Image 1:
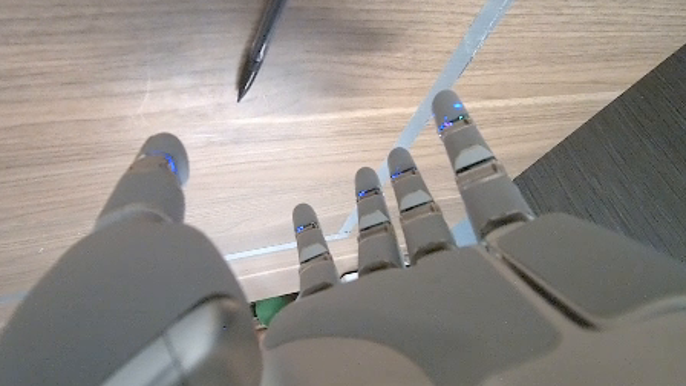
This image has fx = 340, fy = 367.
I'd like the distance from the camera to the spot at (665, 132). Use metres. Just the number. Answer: 1.162
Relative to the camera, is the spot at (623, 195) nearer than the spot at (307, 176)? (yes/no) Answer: No.
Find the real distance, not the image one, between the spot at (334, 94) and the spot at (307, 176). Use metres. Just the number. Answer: 0.098
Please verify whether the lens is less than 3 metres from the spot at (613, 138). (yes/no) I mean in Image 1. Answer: Yes.
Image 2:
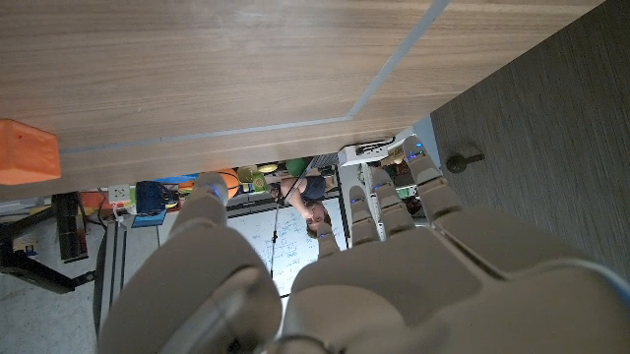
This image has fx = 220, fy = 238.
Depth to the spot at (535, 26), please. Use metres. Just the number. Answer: 0.265
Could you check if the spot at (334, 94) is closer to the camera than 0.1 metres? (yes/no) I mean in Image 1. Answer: No.
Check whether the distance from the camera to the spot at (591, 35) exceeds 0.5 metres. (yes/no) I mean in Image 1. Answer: No.
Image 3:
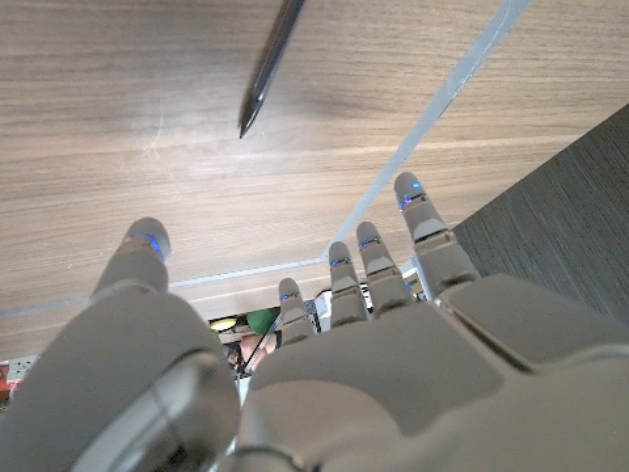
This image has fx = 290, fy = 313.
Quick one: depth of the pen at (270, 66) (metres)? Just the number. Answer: 0.157
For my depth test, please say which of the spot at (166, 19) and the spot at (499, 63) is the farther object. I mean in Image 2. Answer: spot at (499, 63)
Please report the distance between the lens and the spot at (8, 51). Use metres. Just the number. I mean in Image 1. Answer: 0.132
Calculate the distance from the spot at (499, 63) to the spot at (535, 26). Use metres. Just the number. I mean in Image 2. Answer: 0.077
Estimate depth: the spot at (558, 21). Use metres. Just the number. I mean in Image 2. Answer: 0.264
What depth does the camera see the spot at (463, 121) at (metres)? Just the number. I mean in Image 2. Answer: 1.172
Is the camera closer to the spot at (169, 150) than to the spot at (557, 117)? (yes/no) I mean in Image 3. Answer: Yes.
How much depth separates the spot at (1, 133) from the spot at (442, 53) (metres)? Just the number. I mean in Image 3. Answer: 0.051
